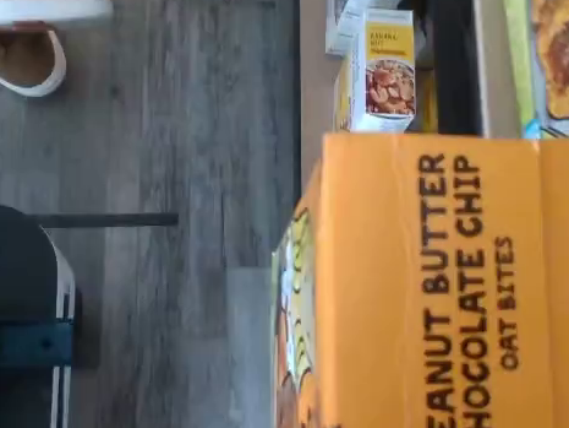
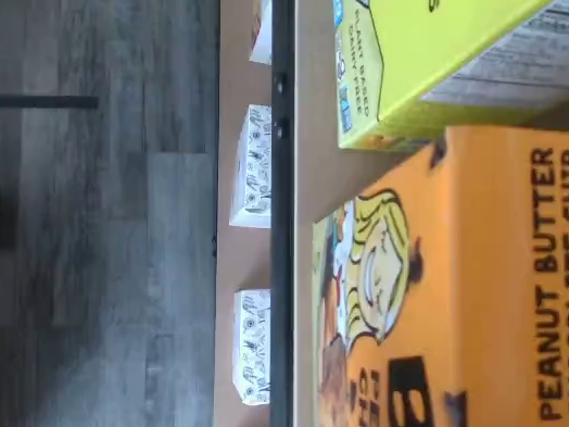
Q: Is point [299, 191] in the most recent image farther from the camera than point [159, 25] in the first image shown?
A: Nope.
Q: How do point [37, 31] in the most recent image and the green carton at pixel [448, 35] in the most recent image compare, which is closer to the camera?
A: The green carton at pixel [448, 35] in the most recent image.
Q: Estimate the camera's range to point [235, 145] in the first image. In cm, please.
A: 111.2 cm.
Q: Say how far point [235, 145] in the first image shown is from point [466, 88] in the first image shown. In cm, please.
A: 75.2 cm.
